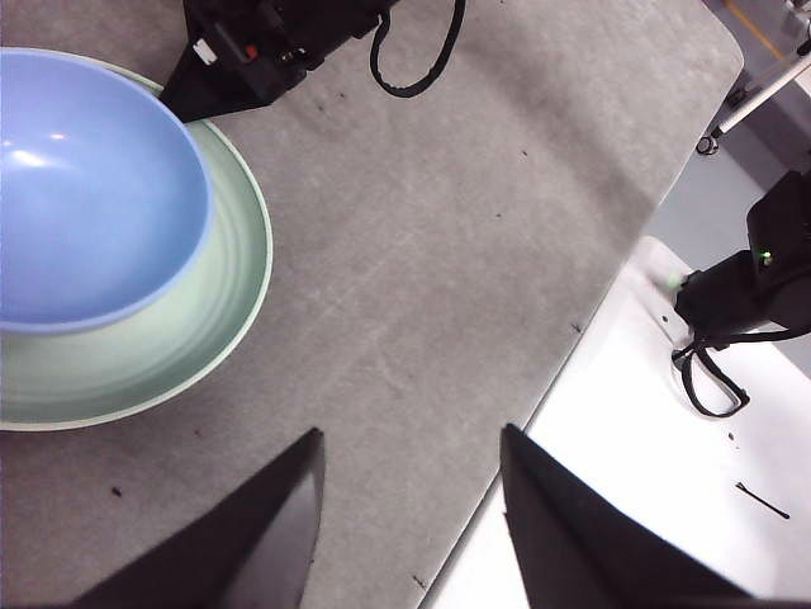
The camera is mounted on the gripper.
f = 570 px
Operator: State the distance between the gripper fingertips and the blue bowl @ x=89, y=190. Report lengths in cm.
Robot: 24.7 cm
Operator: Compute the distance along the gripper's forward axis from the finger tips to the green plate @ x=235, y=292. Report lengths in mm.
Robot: 194 mm
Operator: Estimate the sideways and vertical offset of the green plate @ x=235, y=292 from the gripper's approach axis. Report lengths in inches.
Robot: 3.9 in to the left and 1.3 in down
